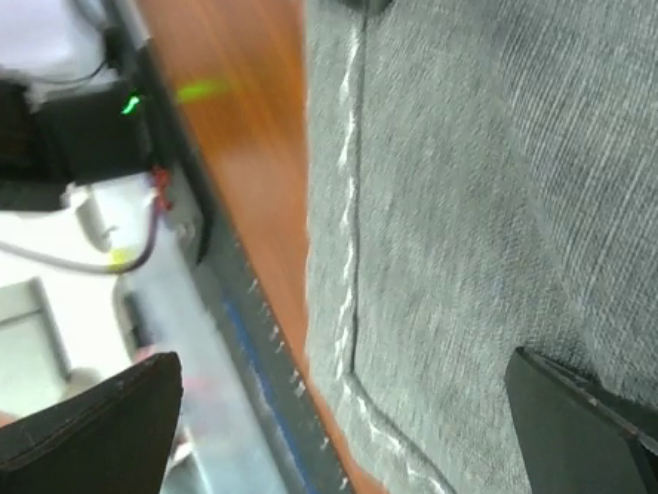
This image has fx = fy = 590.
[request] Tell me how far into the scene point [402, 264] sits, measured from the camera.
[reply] Roughly 18.5 centimeters
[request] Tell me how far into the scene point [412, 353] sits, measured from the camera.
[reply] Roughly 19.6 centimeters
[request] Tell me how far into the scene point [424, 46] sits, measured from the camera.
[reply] Roughly 14.7 centimeters
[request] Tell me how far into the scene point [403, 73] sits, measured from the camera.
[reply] Roughly 15.7 centimeters
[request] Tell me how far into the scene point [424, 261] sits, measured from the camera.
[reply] Roughly 17.3 centimeters
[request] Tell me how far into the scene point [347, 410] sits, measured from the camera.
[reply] Roughly 24.8 centimeters
